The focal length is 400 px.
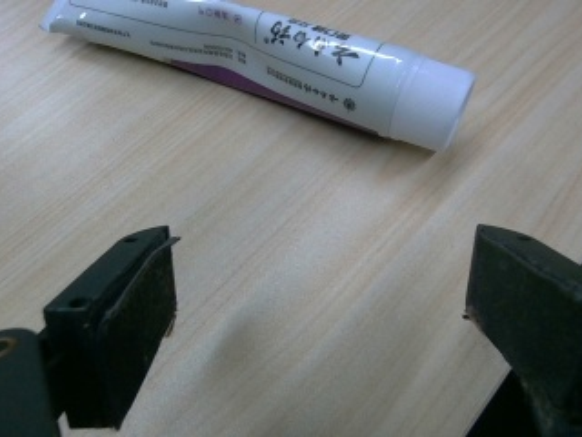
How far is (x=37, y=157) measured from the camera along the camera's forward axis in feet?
0.542

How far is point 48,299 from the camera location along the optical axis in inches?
5.30

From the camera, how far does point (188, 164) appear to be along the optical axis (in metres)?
0.155

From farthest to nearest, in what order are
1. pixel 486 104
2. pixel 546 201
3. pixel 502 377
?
pixel 486 104 > pixel 546 201 > pixel 502 377

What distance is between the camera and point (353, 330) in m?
0.120

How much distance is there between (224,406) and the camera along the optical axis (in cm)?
11.4

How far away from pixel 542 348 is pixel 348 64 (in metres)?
0.096

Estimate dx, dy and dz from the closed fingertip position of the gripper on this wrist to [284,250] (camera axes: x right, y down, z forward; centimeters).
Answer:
(-1.2, 0.3, 2.1)

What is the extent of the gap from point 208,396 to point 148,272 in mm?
55

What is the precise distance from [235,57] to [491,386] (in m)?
0.142

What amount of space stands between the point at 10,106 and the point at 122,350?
168 mm

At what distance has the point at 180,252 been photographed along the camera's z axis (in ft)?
0.454

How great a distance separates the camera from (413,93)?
4.80 inches

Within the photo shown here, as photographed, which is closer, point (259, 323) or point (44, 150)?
point (259, 323)

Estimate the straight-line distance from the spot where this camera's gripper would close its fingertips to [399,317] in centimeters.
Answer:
3.3

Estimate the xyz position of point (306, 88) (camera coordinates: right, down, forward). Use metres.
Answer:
(0.005, -0.046, 0.140)

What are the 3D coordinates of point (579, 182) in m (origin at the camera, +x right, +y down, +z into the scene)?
(0.098, -0.012, 0.133)

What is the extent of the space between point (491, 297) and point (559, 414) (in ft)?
0.082

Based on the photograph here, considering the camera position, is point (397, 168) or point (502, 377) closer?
point (502, 377)

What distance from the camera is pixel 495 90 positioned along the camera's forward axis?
155 millimetres

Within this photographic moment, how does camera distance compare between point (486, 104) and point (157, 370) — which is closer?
point (157, 370)

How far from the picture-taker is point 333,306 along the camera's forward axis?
12.4 cm

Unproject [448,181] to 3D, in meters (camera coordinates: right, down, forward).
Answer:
(0.056, -0.013, 0.139)

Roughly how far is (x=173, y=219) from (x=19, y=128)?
0.304ft

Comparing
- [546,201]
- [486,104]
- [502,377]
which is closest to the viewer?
[502,377]

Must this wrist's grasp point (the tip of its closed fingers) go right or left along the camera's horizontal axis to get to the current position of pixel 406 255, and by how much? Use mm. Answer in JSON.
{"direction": "right", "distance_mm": 28}

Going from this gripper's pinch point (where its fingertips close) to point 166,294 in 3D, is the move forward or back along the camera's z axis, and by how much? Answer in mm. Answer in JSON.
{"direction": "back", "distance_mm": 22}
